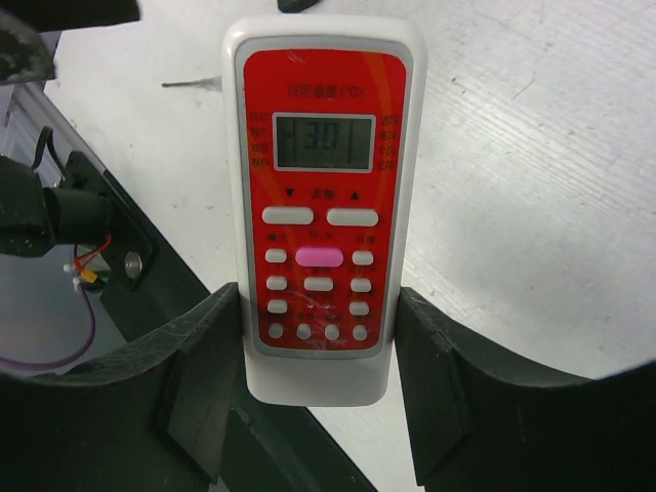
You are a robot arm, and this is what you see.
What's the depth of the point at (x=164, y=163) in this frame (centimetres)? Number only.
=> 42.6
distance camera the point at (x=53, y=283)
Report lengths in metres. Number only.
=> 0.554
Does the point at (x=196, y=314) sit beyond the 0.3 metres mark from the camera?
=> No
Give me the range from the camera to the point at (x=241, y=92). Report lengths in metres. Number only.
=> 0.104
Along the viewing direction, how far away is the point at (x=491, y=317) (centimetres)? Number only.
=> 26.2
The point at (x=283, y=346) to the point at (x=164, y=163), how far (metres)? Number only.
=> 0.349
